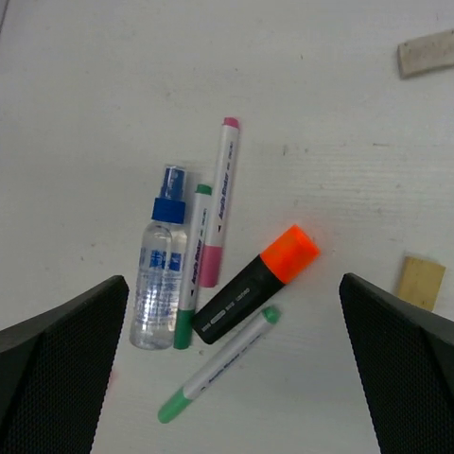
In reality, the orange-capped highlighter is 2.6 centimetres wide.
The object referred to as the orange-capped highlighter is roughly 10.4 centimetres long.
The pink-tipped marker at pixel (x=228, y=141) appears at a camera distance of 26.4 centimetres.
